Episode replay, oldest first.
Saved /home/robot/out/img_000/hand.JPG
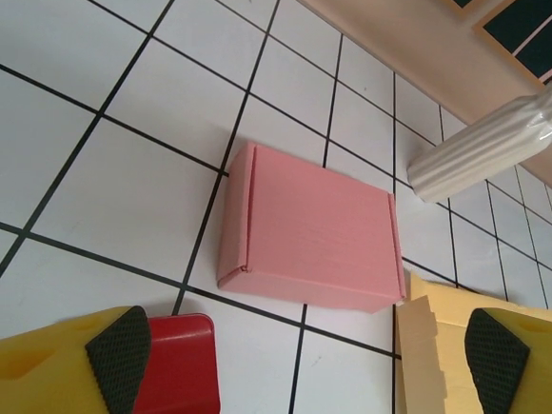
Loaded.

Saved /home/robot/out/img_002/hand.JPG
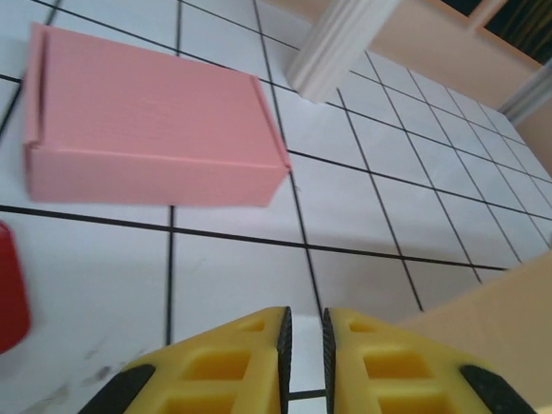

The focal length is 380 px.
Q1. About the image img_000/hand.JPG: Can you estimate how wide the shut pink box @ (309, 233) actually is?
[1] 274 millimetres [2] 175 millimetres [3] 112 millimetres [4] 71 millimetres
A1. 3

